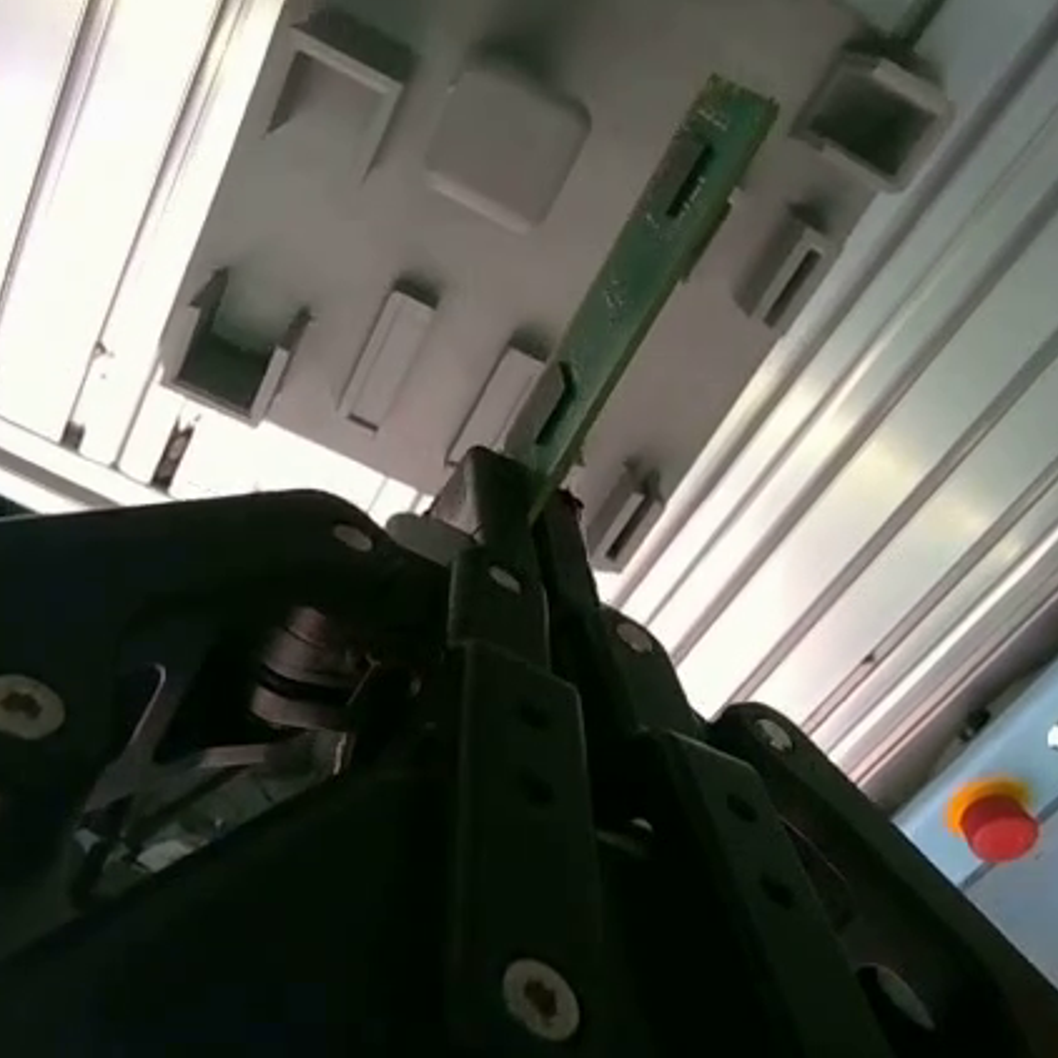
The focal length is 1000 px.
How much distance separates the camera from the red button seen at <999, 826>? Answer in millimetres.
~424 mm
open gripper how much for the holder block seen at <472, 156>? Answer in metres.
~0.030 m
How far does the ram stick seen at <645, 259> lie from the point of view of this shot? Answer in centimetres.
~14.9 cm
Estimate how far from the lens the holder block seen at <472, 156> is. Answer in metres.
~0.213 m
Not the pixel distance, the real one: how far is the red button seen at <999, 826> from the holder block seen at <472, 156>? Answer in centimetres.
~37.2 cm
